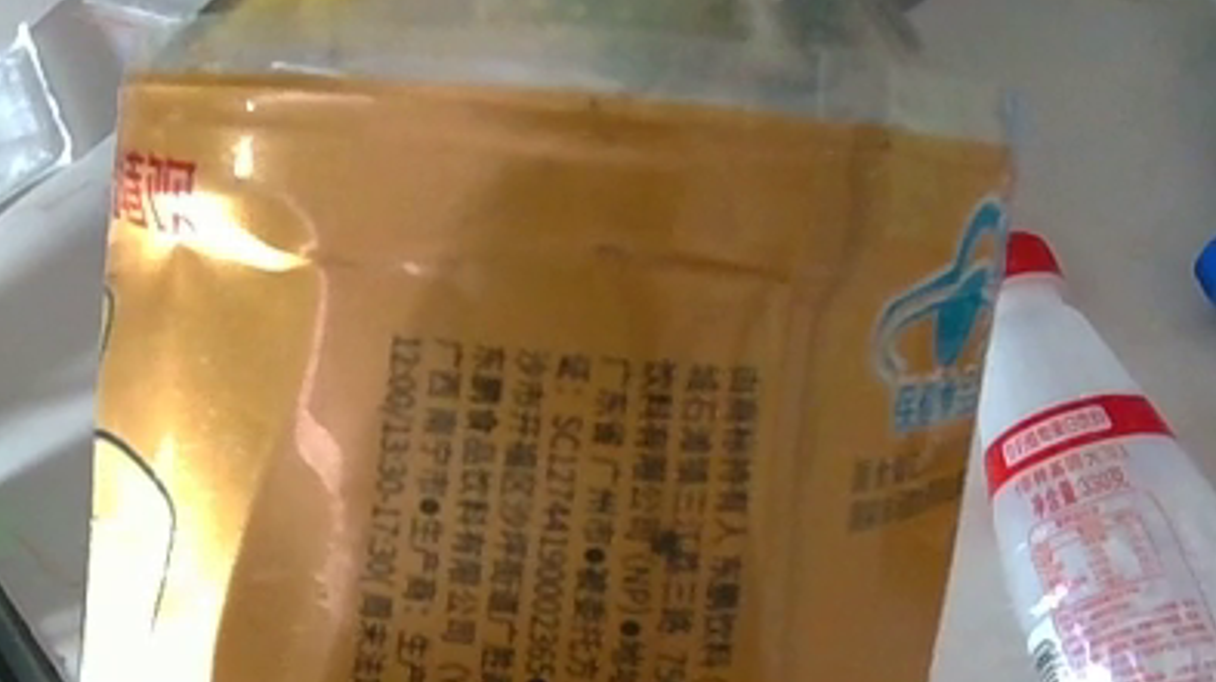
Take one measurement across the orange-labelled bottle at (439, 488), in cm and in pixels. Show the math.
Real span: about 5.0 cm
Endpoints: (96, 469), (956, 517)
Span in pixels = sqrt((956 - 96)^2 + (517 - 469)^2) = 861 px
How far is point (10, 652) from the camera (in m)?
0.47
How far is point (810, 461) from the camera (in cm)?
6.2
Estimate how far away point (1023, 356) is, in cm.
32.4
